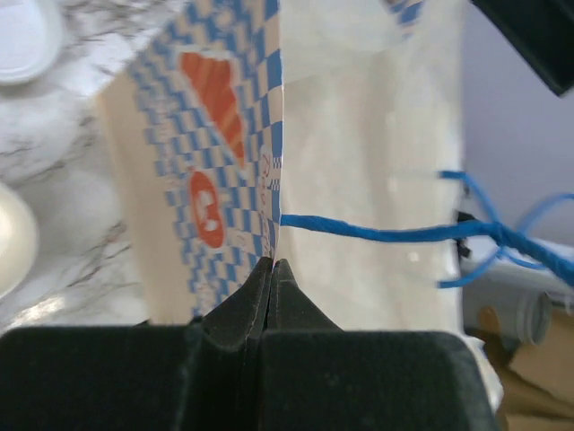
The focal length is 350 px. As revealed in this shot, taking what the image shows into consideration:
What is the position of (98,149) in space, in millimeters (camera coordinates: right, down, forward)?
(-181, -66, 330)

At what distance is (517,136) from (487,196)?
0.14 metres

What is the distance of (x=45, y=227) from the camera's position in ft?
1.01

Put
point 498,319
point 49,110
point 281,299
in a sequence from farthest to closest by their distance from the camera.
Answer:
point 498,319, point 49,110, point 281,299

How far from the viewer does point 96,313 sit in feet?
1.10

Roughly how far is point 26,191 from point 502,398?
0.80 metres

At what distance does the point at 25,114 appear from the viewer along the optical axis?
294 millimetres

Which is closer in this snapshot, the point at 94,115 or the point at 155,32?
the point at 94,115

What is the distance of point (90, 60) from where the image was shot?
1.056ft

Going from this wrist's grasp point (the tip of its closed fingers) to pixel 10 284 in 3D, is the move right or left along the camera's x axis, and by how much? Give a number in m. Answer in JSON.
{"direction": "left", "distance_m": 0.227}

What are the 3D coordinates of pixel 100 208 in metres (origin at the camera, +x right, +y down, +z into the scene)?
(-0.181, -0.011, 0.333)

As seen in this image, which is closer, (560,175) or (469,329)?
(560,175)

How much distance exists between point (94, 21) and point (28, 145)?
0.427 feet

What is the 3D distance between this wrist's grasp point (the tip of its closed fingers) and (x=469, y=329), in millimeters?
737

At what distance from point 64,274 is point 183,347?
344mm

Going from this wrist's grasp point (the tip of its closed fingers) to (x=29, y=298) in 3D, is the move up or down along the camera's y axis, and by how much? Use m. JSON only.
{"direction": "down", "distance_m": 0.050}

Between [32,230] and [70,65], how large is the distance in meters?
0.15

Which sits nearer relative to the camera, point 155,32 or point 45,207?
point 45,207

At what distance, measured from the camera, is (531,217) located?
27.48 inches

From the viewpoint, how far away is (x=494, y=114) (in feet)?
2.19

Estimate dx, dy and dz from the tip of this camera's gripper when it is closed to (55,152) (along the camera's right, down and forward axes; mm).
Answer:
(-202, -79, 159)

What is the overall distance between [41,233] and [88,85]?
0.14 meters

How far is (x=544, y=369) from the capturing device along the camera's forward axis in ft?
2.05

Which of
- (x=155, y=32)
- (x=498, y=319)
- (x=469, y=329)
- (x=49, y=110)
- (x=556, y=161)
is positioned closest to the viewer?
(x=49, y=110)

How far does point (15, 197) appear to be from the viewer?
0.29 m

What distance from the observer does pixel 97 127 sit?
32.8 cm

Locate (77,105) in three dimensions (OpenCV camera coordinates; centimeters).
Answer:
(-19.3, -10.4, 31.7)
